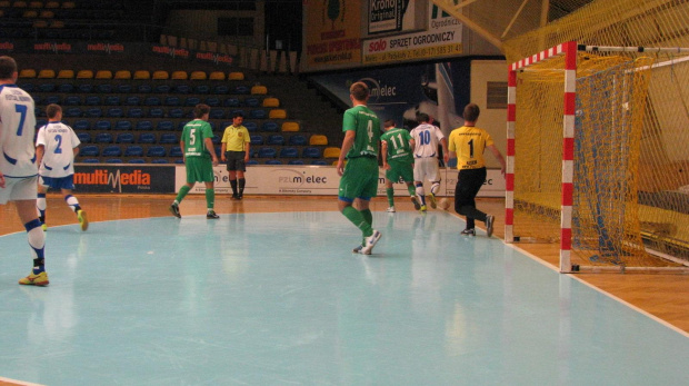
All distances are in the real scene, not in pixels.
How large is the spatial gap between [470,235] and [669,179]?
2916 mm

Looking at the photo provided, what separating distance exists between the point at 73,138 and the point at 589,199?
277 inches

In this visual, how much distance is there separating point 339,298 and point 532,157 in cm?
741

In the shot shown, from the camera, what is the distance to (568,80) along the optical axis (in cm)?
724

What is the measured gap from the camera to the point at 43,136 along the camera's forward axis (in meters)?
9.85

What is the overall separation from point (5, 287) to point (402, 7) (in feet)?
57.3

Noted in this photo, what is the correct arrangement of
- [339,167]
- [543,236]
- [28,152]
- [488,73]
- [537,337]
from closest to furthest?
[537,337]
[28,152]
[339,167]
[543,236]
[488,73]

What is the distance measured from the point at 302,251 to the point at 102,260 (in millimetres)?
2247

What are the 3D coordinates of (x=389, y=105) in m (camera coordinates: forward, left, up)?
(22.31, -1.40, 2.74)

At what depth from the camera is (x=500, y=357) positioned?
418 cm

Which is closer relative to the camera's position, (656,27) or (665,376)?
(665,376)

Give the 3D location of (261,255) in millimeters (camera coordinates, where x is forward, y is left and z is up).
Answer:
(8164, 946, -711)

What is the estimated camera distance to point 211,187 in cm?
1205

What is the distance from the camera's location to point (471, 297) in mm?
5891

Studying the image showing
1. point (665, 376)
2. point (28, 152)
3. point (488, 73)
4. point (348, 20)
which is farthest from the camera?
point (348, 20)

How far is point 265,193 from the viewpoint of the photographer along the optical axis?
18.8 metres

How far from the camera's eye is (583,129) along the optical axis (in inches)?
347

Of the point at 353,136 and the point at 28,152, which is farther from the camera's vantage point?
the point at 353,136

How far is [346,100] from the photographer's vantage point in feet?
81.5

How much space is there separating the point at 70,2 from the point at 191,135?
61.2 ft

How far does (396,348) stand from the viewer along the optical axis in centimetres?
434

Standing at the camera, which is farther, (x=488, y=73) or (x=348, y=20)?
(x=348, y=20)

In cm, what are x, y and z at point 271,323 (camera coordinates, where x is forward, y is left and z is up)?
(495, 50, -90)
